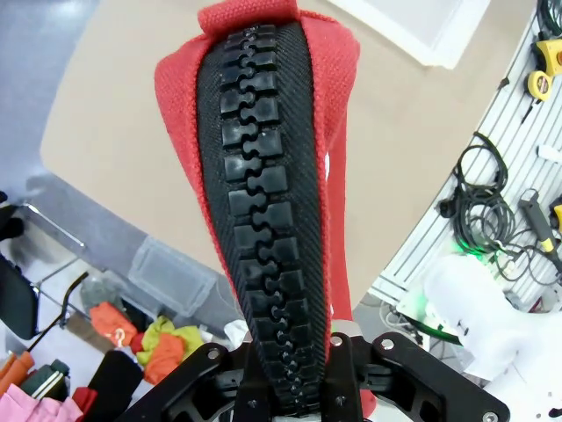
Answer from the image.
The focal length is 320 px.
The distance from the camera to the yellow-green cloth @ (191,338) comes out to 1436 mm.
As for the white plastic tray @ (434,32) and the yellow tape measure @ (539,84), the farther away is the yellow tape measure.
